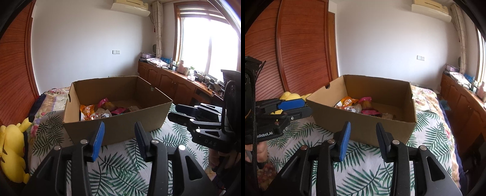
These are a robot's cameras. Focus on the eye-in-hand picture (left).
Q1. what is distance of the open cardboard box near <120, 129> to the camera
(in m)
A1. 0.230 m

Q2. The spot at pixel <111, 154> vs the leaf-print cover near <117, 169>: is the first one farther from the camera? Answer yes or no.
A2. yes

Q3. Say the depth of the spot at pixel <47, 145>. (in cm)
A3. 21.1 cm

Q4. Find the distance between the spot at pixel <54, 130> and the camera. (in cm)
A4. 27.3 cm

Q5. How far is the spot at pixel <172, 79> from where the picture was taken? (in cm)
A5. 132.6 cm

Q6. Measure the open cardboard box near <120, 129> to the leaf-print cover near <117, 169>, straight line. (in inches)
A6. 4.4 in

